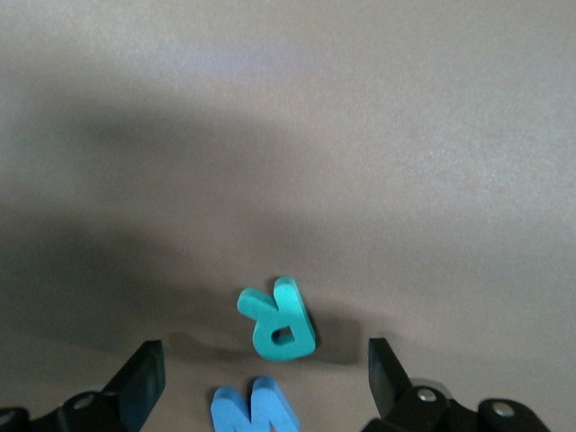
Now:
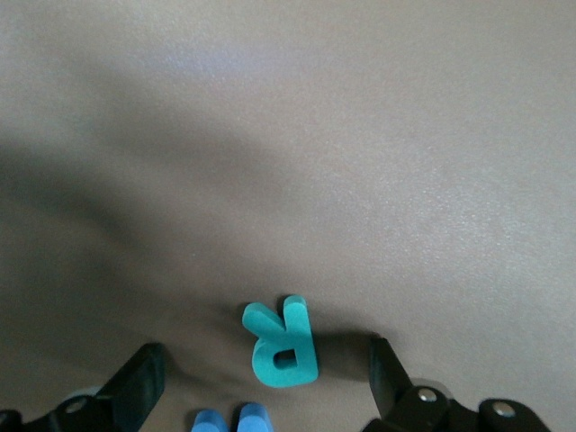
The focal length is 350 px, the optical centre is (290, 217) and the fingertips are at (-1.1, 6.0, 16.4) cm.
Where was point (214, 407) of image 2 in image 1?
[229, 383]
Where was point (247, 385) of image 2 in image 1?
[255, 361]
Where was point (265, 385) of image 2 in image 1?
[268, 361]
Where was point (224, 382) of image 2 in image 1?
[233, 360]
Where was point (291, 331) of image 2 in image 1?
[284, 311]
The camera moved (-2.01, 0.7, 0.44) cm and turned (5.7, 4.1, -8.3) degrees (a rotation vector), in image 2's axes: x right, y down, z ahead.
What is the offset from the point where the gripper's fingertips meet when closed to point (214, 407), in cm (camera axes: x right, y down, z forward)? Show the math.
Match in image 1: (229, 383)
Lens distortion: small
Without the rotation = (229, 383) rotated by (-5.7, -4.1, 8.3) degrees = (171, 418)
Disparity in x = 171 − 214 = -43 px
Pixels from centre = 171 − 290 = -119 px
Depth = (focal length × move right − pixels from centre × move ahead) ÷ disparity = (350 × (-2.01) − (-119) × 0.44) ÷ (-43) = (-703.5 − (-52.36)) ÷ (-43) = -651.14 ÷ (-43) = 15.1 cm
Right of the camera = (x − centre x) × depth ÷ focal length = (214 − 290) × 15.1 ÷ 350 = -3.3 cm
Down from the camera = (y − centre y) × depth ÷ focal length = (407 − 217) × 15.1 ÷ 350 = 8.2 cm
Offset = (right, down, depth) − fingertips = (-3.3, 8.2, 15.1) − (-1.1, 6.0, 16.4) = (-2.2, 2.2, -1.3) cm
If I closed now, would that point be between the fingertips? no
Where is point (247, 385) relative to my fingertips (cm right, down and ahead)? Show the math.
Match in image 1: (255, 361)
Lens distortion: small
Without the rotation = (255, 361) rotated by (-5.7, -4.1, 8.3) degrees = (203, 397)
Disparity in x = 203 − 247 = -44 px
Pixels from centre = 203 − 290 = -87 px
Depth = (focal length × move right − pixels from centre × move ahead) ÷ disparity = (350 × (-2.01) − (-87) × 0.44) ÷ (-44) = (-703.5 − (-38.28)) ÷ (-44) = -665.22 ÷ (-44) = 15.1 cm
Right of the camera = (x − centre x) × depth ÷ focal length = (247 − 290) × 15.1 ÷ 350 = -1.9 cm
Down from the camera = (y − centre y) × depth ÷ focal length = (385 − 217) × 15.1 ÷ 350 = 7.2 cm
Offset = (right, down, depth) − fingertips = (-1.9, 7.2, 15.1) − (-1.1, 6.0, 16.4) = (-0.8, 1.2, -1.3) cm
If I closed now, would that point be between the fingertips? maybe
